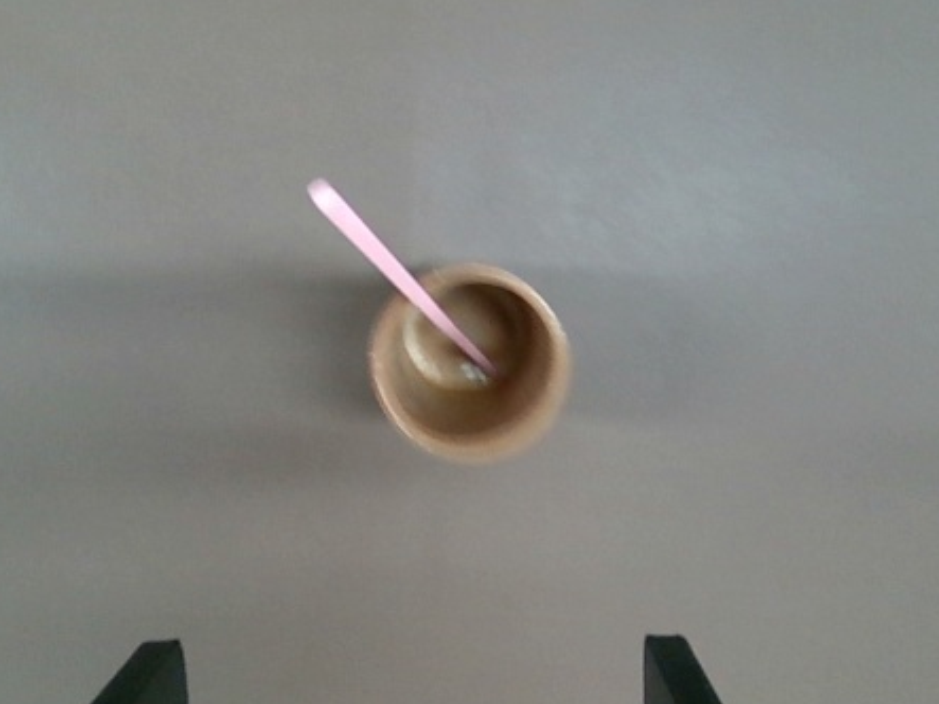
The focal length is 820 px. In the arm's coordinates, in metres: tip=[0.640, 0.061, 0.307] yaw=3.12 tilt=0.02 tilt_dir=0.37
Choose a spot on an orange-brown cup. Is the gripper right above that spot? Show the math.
Orange-brown cup: at (467, 416)
Spot straight below the gripper: (453, 416)
Offset right in the image: about 0.006 m
Offset up in the image: about -0.002 m
Image right, in the arm's axes = (cos(yaw), sin(yaw)) = (cos(3.12), sin(3.12)) = (-1.000, 0.022)
Image up, in the arm's axes = (-sin(yaw), cos(yaw)) = (-0.022, -1.000)
Move = offset right * image right + offset up * image up = 0.006 * (-1.000, 0.022) + (-0.002) * (-0.022, -1.000) = (-0.006, 0.002) m
Goal = tip + move = (0.640, 0.061) + (-0.006, 0.002) = (0.634, 0.063) m
Distance to move = sqrt((-0.006)^2 + 0.002^2) = 0.006 m
Lined up (within 0.02 m)? 0.006 < 0.02, so yes
